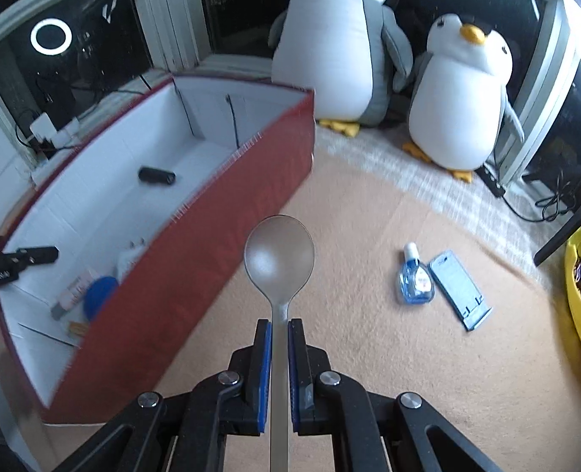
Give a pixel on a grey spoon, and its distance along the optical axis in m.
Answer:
(279, 262), 0.132 m

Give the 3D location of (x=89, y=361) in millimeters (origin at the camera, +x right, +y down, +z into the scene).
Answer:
(-106, 64, 95)

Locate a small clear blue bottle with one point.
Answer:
(415, 281)

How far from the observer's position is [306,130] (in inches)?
8.98

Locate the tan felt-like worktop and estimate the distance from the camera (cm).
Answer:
[363,368], 17.8 cm

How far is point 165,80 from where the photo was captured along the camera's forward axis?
0.820ft

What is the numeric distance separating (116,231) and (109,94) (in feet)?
1.47

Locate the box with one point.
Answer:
(210, 254)

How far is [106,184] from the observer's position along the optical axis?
0.801 ft

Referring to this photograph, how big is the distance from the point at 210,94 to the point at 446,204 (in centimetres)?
30.3

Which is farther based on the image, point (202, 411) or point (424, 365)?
point (424, 365)

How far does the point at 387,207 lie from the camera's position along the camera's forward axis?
26.3 cm

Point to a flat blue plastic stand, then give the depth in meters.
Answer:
[462,290], 0.205 meters

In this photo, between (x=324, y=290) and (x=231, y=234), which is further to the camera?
(x=324, y=290)

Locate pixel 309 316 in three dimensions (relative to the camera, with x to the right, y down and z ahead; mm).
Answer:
(15, 64, 202)

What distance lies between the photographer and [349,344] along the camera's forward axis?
7.44 inches

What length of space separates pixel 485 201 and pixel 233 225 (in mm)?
316

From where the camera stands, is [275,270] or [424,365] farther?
[424,365]

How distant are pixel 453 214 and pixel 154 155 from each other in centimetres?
37.6

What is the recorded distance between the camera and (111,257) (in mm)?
233

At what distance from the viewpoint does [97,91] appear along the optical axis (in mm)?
417

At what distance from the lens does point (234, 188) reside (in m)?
0.17
